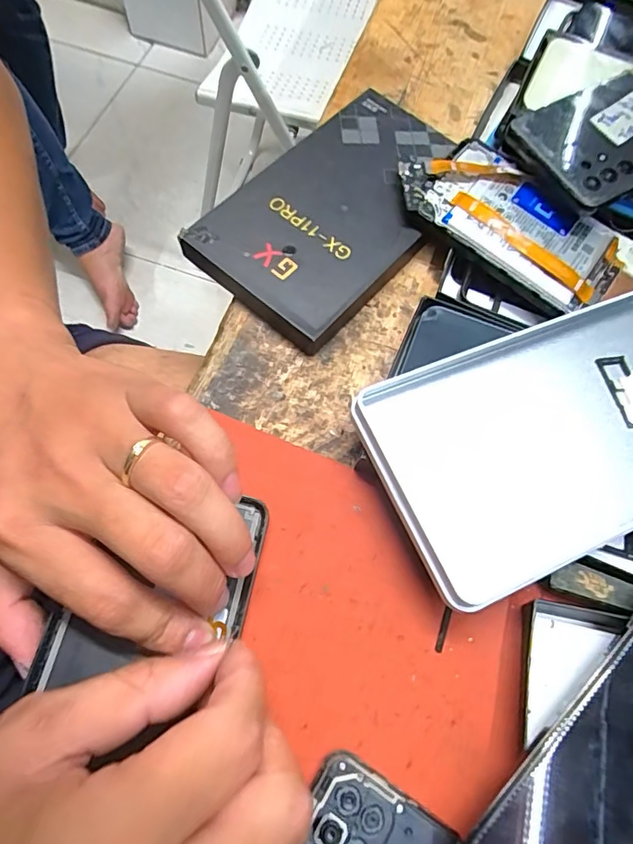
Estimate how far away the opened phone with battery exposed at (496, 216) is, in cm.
27.9
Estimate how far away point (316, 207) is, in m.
0.279
